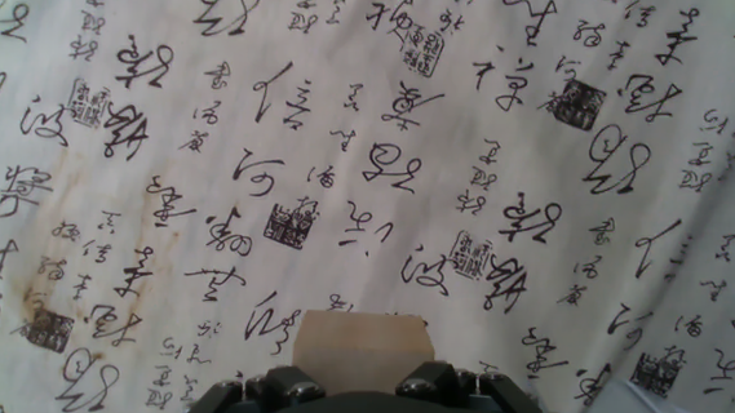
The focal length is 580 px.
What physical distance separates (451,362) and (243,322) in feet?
0.531

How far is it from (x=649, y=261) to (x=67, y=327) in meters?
0.439

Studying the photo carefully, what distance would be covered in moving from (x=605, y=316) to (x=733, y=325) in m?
0.096

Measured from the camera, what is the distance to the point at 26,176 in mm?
439

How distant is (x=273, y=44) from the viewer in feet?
1.384

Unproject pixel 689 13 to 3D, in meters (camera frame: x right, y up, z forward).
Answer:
(0.227, 0.136, 0.413)

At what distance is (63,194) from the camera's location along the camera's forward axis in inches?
17.31

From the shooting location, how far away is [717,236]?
16.91 inches

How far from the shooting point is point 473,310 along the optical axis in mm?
438

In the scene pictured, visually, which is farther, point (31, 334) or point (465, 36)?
point (31, 334)

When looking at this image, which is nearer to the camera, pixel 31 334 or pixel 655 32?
pixel 655 32

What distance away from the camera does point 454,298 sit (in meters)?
0.439

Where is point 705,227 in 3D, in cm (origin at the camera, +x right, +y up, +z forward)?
(24.8, -1.6, 42.8)

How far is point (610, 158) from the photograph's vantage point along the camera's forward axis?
0.426 m

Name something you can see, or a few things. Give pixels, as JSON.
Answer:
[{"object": "cube", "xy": [361, 352]}]

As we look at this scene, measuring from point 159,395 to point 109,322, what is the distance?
69 millimetres

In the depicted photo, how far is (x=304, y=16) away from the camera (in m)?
0.420
